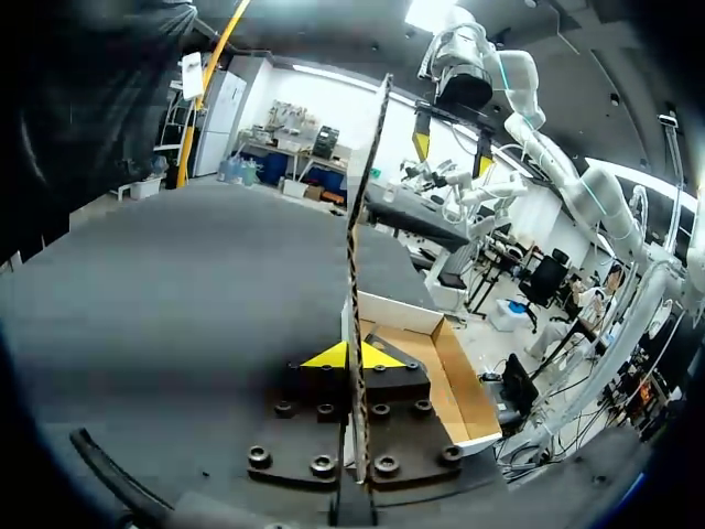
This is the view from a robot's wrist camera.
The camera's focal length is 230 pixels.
How far from the camera would you say pixel (235, 290) is?
0.26 m

How far from the camera would you say pixel (387, 64) is?
3.36 m

Checking: how far is pixel (251, 104) from my camera right now?
3.68 m

Please determine how far apart pixel (411, 73) and pixel (251, 104) are.
3.29 m

is pixel (455, 424) more distant from the lens than pixel (455, 281)
(yes/no)
no

Where along the depth axis is pixel (411, 73), counting from the camera?
3.43 m

